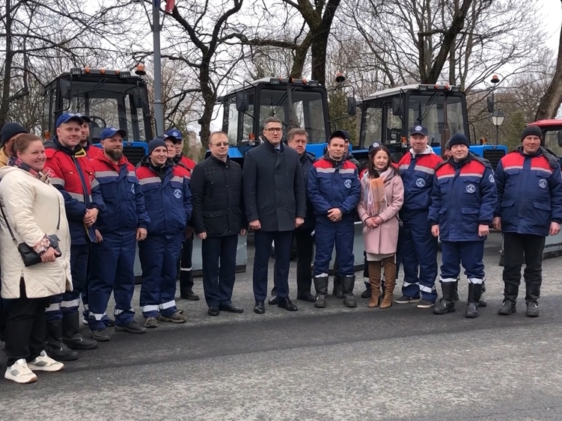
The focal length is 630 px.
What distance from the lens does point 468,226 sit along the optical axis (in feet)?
21.8

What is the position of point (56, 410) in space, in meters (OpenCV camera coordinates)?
(-1.49, 1.33, 4.12)

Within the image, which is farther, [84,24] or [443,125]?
[84,24]

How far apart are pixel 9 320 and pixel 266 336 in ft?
7.54

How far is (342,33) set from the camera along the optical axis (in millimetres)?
21496

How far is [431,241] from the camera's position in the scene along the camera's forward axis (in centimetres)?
711

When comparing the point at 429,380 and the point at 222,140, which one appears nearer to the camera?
the point at 429,380

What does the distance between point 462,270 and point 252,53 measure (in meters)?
12.2

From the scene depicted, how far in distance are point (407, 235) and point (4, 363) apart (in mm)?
4417

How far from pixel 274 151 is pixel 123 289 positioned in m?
2.19

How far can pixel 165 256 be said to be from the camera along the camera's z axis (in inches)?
254

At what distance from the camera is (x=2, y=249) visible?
15.3 ft

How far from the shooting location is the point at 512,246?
6.78m

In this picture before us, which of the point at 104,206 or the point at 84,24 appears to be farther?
the point at 84,24

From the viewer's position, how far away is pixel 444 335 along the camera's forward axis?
5.95 meters

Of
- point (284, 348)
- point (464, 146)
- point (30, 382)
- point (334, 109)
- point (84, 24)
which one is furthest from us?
point (334, 109)

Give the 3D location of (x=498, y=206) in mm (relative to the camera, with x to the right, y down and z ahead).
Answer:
(2343, -48, 6829)

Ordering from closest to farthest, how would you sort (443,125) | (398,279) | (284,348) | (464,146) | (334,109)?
(284,348), (464,146), (398,279), (443,125), (334,109)

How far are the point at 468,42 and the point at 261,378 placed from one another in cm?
2630

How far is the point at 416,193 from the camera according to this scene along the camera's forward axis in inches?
280

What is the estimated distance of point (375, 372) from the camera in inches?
192

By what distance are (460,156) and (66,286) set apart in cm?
416

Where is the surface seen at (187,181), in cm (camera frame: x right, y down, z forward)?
(-100, -31, 670)
